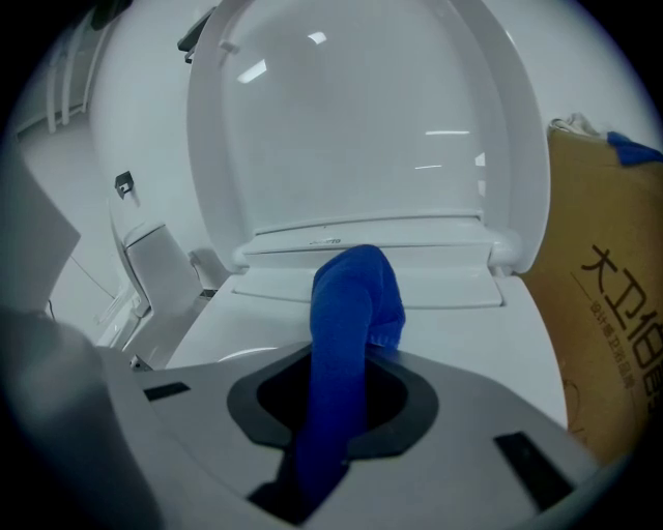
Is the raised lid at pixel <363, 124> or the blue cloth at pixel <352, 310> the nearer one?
blue cloth
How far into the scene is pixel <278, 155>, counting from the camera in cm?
16.5
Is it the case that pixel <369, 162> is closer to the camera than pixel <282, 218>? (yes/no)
yes
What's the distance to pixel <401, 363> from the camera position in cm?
6.9
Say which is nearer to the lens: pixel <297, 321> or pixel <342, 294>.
pixel <342, 294>
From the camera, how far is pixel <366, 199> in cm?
16.1
